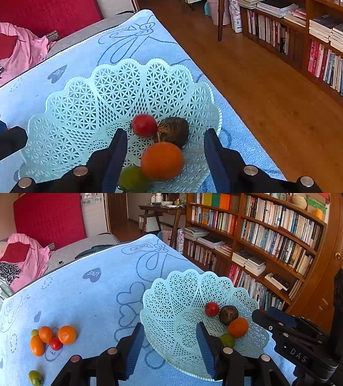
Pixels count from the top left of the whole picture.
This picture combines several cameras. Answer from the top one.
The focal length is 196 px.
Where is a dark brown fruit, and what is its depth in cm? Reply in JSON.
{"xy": [173, 131], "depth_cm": 18.7}
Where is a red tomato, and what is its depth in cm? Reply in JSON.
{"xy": [144, 125], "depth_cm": 20.5}
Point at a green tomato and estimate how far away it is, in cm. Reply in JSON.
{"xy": [133, 179], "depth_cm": 15.8}
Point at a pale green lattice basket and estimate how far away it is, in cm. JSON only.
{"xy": [89, 104], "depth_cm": 25.7}
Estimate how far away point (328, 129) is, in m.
0.76
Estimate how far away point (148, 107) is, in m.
0.25
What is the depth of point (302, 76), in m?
1.12
